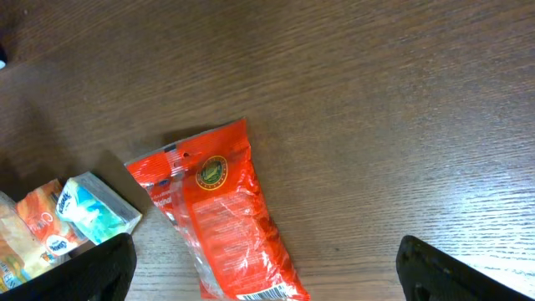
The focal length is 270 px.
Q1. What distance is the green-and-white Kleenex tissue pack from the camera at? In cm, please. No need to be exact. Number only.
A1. 26

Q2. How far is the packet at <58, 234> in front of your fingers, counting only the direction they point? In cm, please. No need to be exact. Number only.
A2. 15

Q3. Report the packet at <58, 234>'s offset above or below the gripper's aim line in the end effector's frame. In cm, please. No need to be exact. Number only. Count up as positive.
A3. -13

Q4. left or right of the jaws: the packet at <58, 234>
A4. left

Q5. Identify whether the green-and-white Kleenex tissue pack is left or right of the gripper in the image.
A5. left

